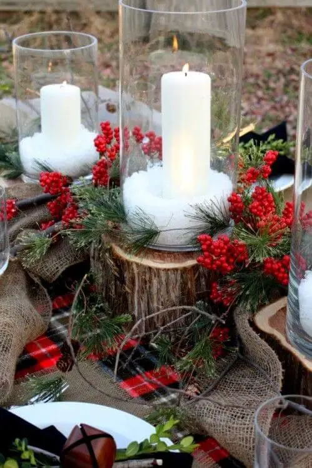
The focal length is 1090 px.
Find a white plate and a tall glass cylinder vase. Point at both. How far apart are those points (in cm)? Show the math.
White plate: pixel (88, 417), depth ≈ 137.7 cm
Tall glass cylinder vase: pixel (57, 101), depth ≈ 192.5 cm
Difference across the image ≈ 47.5 cm
Depth difference = 192.5 − 137.7 = 54.8 cm
Straight-line distance = √(difference across the image² + depth difference²) = √(47.5² + 54.8²) = 72.5 cm
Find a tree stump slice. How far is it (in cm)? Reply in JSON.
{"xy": [148, 282], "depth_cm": 162.4}
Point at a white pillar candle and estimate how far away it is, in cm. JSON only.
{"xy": [185, 133], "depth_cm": 161.1}
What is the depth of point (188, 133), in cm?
161.1
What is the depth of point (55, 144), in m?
1.936
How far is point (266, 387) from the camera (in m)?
1.459
